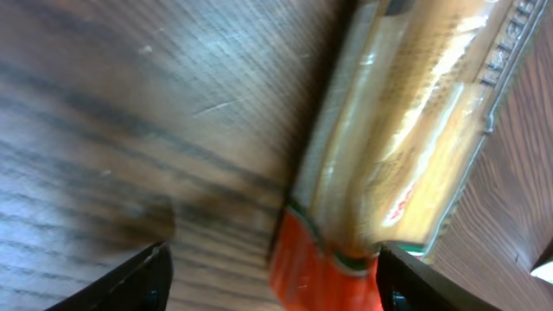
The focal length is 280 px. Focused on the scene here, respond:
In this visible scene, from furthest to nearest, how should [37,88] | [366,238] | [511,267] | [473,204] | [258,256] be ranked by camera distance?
[511,267] > [473,204] > [258,256] > [366,238] > [37,88]

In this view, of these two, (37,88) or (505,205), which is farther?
(505,205)

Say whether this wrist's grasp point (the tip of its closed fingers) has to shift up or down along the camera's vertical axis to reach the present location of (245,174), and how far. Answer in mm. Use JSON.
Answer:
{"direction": "up", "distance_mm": 27}

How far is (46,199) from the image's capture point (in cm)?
8.3

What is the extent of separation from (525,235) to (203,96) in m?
0.328

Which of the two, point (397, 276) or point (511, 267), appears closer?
point (397, 276)

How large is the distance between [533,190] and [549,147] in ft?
0.129

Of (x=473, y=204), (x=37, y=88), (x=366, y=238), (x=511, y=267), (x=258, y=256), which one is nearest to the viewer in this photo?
(x=37, y=88)

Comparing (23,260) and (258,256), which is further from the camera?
(258,256)

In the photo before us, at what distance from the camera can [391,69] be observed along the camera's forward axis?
0.289 feet

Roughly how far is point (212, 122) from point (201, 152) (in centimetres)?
1.1

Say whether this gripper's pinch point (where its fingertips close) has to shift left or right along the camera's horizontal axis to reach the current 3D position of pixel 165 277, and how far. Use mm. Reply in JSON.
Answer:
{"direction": "left", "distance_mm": 35}

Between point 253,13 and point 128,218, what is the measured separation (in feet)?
0.269

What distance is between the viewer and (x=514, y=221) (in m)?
0.244

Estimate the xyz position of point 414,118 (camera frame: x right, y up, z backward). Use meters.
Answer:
(0.045, 0.011, -0.090)

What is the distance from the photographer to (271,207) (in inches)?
4.77

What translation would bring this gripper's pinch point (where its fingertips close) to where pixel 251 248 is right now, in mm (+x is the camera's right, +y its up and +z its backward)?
(-10, -6, -28)

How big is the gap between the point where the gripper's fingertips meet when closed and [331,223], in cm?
2.4

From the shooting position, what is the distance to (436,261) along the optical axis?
201 millimetres

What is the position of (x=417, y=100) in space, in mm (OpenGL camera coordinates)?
(45, 17, -88)

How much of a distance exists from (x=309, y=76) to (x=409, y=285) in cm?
7.9

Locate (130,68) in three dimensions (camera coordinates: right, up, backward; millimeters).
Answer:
(-43, 26, -83)

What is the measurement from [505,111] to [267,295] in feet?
0.634

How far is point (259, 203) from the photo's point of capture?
118 mm

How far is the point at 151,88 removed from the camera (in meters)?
0.087

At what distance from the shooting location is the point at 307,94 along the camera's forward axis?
11.3 cm

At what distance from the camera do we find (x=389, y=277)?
0.086m
